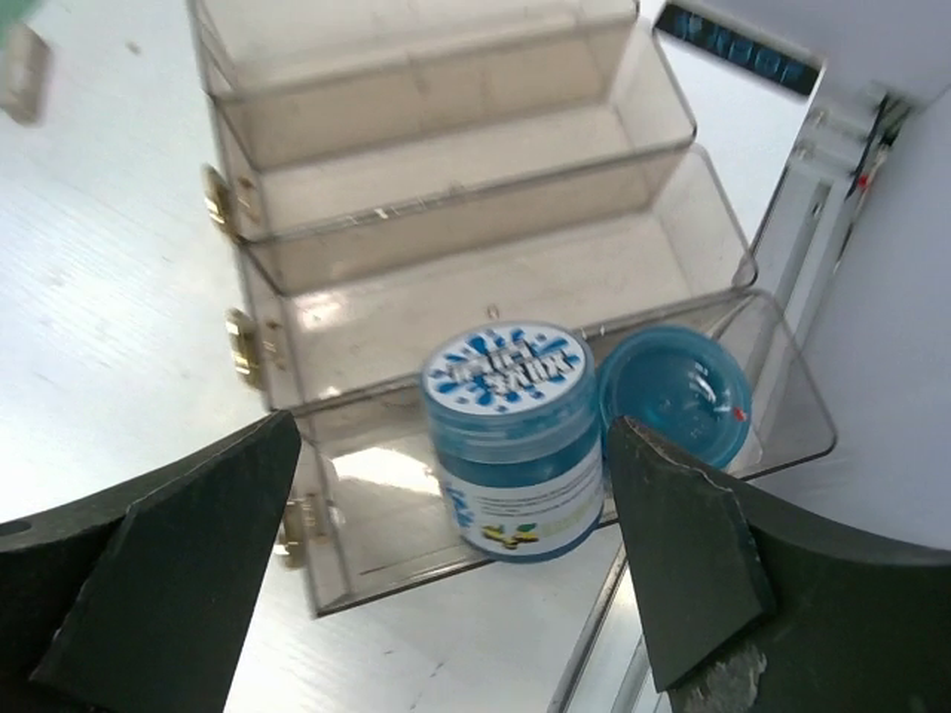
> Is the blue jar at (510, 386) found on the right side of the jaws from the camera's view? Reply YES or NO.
YES
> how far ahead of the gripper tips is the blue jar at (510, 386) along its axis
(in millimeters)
about 39 millimetres
